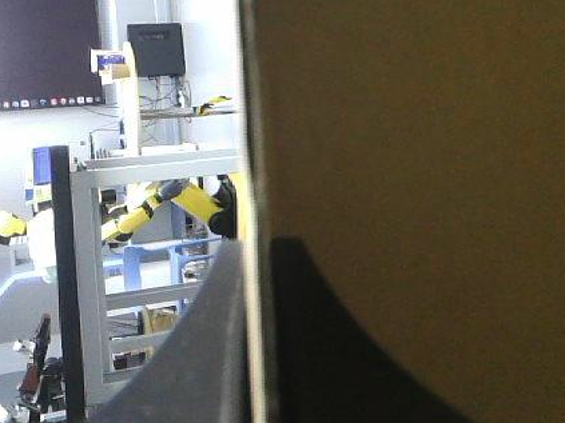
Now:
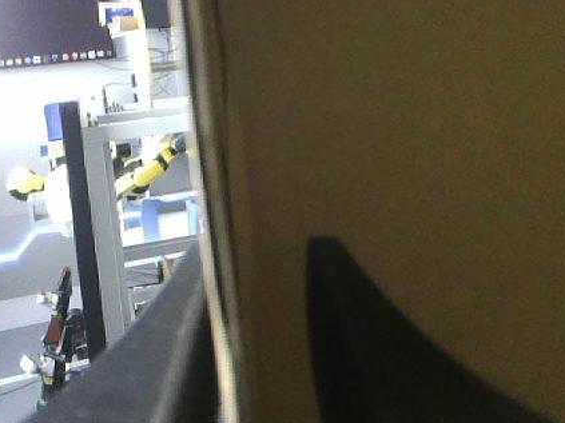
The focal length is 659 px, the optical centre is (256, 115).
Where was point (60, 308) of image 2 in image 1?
[37, 357]
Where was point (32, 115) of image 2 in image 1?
[18, 158]
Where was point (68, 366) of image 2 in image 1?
[43, 417]
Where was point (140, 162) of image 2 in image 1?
[125, 209]
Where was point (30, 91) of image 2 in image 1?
[15, 134]
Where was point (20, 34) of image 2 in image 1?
[9, 77]
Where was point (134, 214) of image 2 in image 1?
[115, 262]
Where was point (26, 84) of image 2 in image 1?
[11, 128]
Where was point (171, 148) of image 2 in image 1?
[157, 196]
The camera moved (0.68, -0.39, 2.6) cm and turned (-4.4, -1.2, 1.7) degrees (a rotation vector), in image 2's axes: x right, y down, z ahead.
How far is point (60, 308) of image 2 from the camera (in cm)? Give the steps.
Match in image 1: (37, 357)
Lens distortion: small
With the camera's turn undone = (37, 357) rotated by (4.4, 1.2, -1.7) degrees = (64, 306)
Disparity in x = 64 - 60 = 4 px, too small to triangulate
Estimated depth ≈ 194.5 cm
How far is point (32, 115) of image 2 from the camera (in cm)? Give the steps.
Match in image 1: (18, 158)
Lens distortion: small
With the camera's turn undone = (18, 158) rotated by (4.4, 1.2, -1.7) degrees = (35, 114)
Disparity in x = 35 - 32 = 3 px, too small to triangulate
Estimated depth ≈ 480.5 cm
